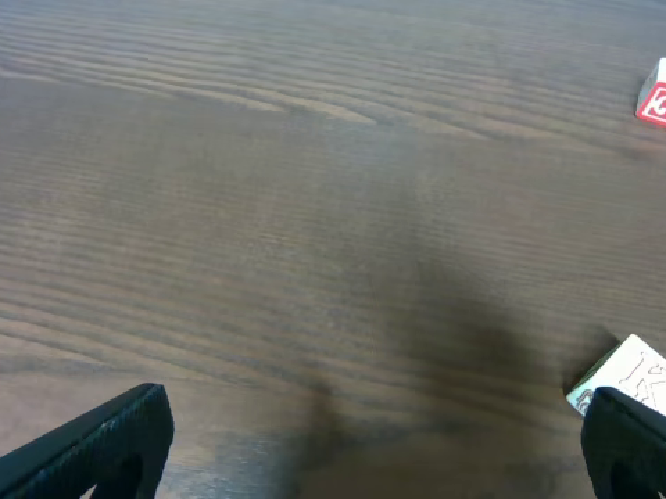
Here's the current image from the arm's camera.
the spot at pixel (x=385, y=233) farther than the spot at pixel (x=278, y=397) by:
1.9 inches
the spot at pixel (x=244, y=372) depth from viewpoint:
8.0 inches
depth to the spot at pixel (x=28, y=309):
8.8 inches
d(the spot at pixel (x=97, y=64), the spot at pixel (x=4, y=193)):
4.8 inches
